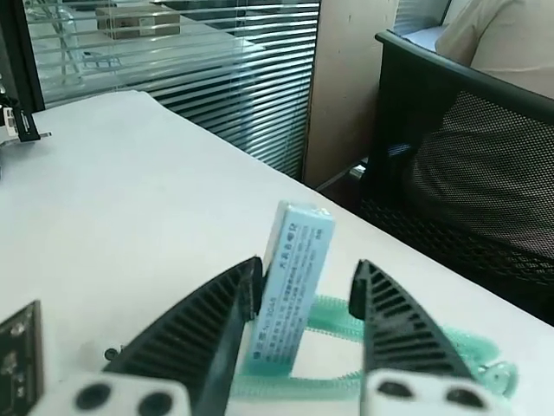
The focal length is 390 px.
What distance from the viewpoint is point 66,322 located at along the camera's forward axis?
1.149 ft

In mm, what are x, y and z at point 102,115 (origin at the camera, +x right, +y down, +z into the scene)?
(-312, -157, 665)

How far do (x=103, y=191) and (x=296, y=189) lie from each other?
0.849ft

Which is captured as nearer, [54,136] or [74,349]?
[74,349]

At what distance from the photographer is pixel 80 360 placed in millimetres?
325

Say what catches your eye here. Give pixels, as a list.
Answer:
- eraser (292, 282)

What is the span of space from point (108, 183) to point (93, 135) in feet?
0.459

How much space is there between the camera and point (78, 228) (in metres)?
0.444

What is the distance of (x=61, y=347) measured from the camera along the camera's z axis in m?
0.331

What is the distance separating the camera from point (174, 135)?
640mm

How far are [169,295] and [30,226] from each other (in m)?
0.186

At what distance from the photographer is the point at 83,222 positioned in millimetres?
452

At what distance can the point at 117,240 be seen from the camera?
43.8 cm

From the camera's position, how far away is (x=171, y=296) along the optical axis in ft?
1.289

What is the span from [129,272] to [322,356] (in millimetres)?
213

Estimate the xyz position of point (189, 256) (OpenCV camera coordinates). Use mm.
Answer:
(-110, 54, 440)

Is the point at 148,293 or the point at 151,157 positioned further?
the point at 151,157
